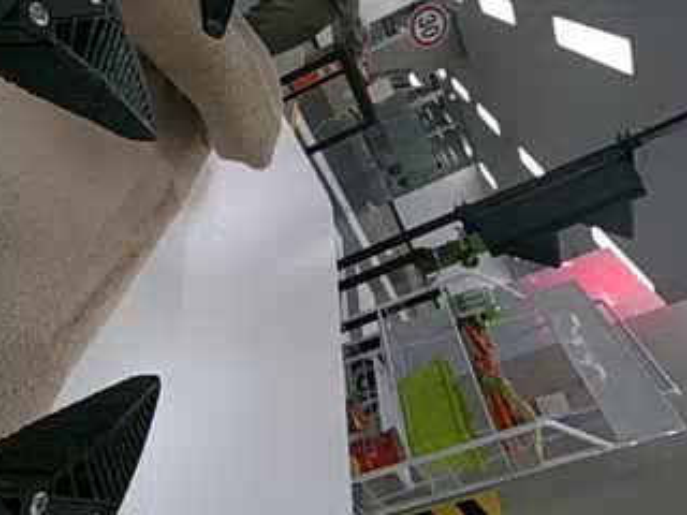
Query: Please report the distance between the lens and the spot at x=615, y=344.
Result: 169 centimeters.
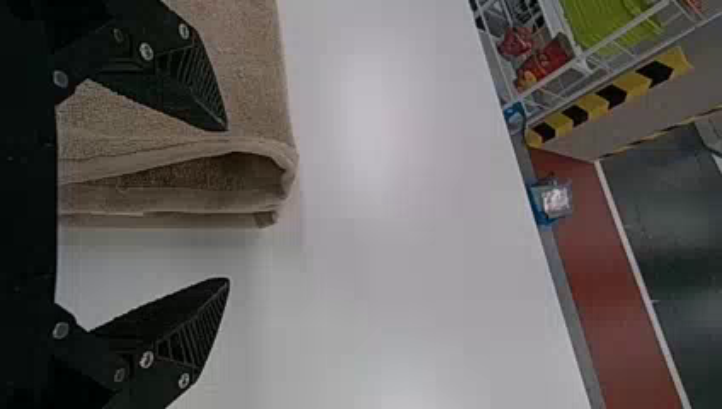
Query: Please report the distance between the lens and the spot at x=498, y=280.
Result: 40 centimeters.
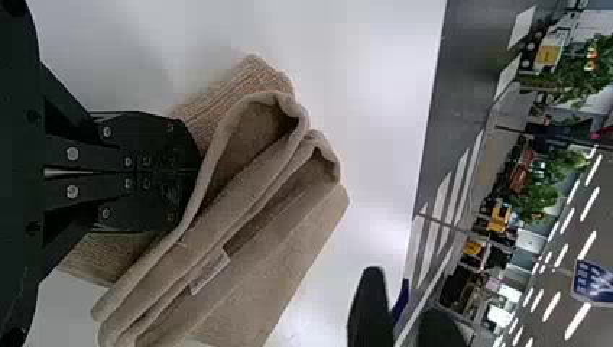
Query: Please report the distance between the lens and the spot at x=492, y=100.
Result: 574 centimeters.
